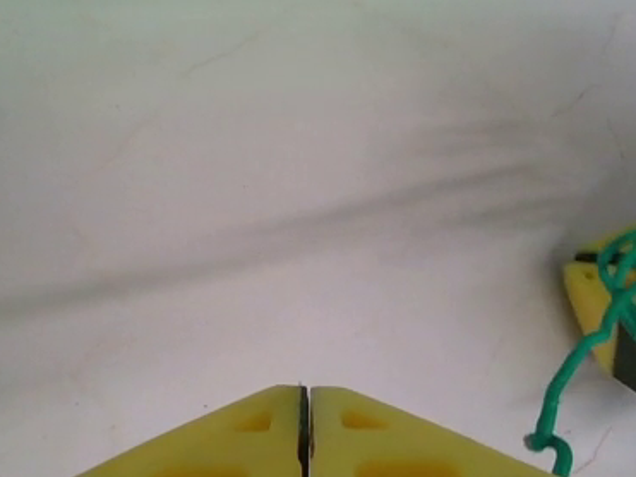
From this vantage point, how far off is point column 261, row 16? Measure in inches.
9.2 inches
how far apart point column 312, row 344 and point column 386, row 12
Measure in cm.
13.3 centimeters
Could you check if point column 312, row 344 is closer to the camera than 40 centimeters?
yes
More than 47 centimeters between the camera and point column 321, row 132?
no
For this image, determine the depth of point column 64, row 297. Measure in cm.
18.8 centimeters
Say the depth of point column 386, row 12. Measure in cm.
26.2 centimeters
